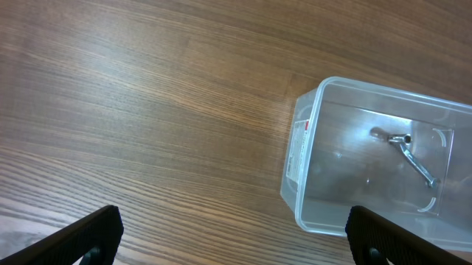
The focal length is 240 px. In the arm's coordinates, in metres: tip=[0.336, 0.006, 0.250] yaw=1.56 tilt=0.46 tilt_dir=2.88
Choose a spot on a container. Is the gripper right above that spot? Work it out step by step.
Container: pixel (348, 170)
Where the gripper would land: (214, 154)
Gap right in the image ~ 0.215 m
Gap up in the image ~ -0.027 m
Image right, in the arm's axes = (cos(yaw), sin(yaw)) = (cos(1.56), sin(1.56)) = (0.011, 1.000)
Image up, in the arm's axes = (-sin(yaw), cos(yaw)) = (-1.000, 0.011)
Move = gap right * image right + gap up * image up = 0.215 * (0.011, 1.000) + (-0.027) * (-1.000, 0.011) = (0.029, 0.215) m
New position = tip + move = (0.336, 0.006) + (0.029, 0.215) = (0.365, 0.221) m
Length of the move = sqrt(0.029**2 + 0.215**2) = 0.217 m
Lined up (within 0.02 m)? 0.217 >= 0.02, so no
